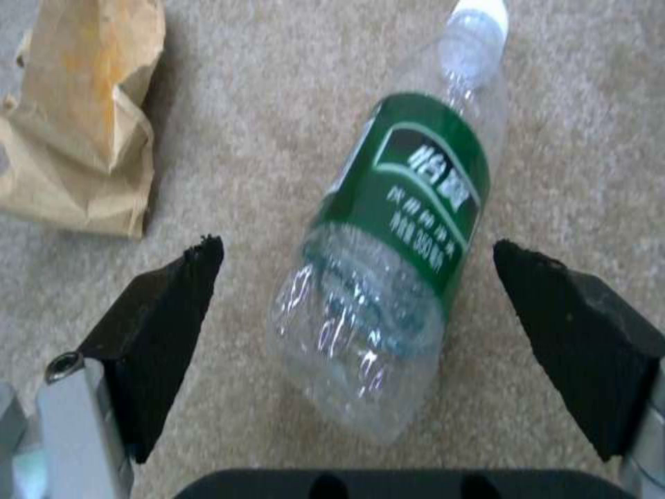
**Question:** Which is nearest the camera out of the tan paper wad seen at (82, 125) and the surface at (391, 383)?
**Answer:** the surface at (391, 383)

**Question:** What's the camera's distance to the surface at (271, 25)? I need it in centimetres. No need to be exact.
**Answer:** 27 cm

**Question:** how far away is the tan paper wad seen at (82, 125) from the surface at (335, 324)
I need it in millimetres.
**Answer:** 178 mm

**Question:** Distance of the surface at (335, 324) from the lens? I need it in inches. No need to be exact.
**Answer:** 4 in

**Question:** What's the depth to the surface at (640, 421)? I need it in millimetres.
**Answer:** 72 mm

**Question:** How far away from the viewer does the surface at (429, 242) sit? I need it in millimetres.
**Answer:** 108 mm

